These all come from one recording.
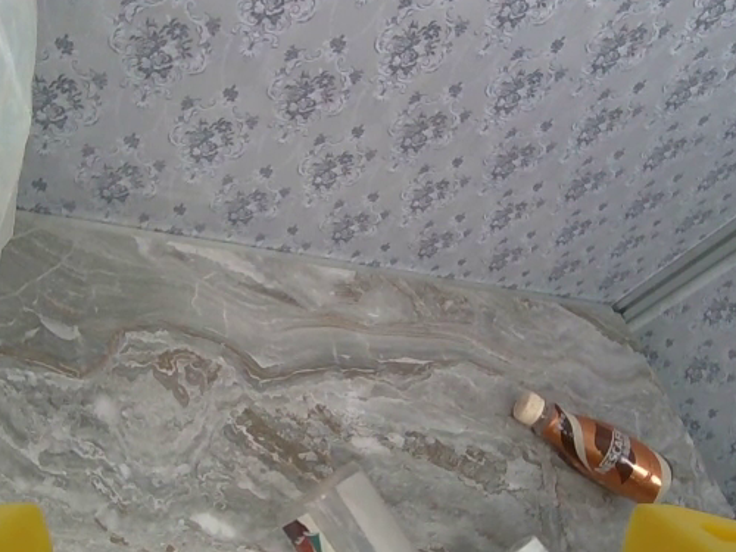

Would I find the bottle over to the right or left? Right
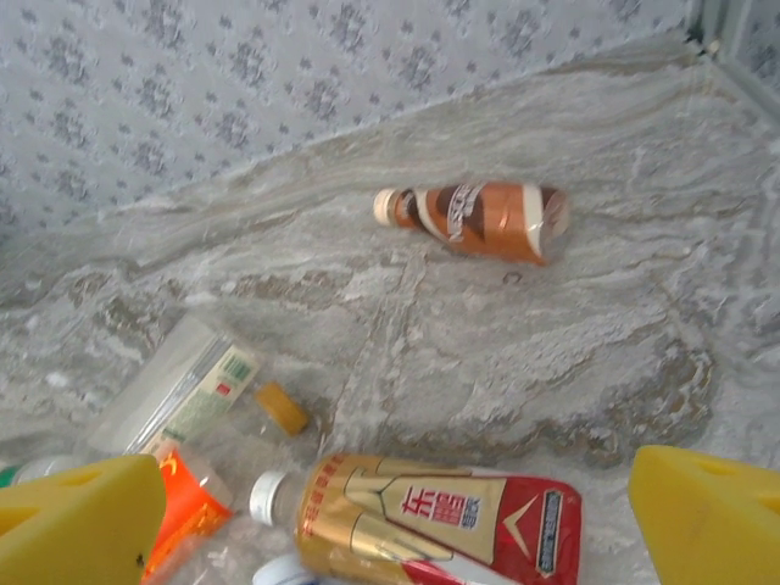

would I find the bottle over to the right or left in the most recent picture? Right
